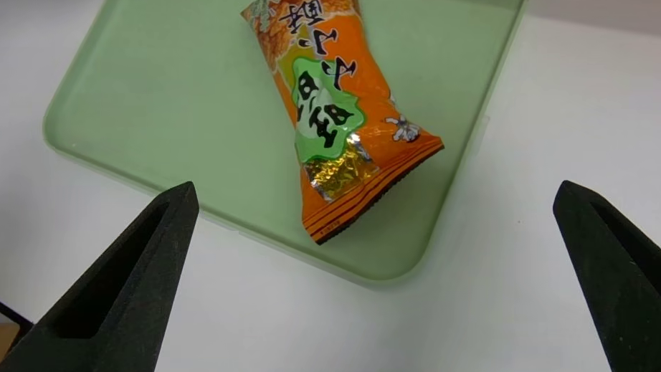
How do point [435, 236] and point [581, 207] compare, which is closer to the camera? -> point [581, 207]
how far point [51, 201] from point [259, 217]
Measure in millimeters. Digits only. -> 215
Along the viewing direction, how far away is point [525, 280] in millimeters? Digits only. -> 289
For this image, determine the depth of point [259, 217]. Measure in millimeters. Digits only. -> 356
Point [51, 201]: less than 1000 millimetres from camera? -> Yes.
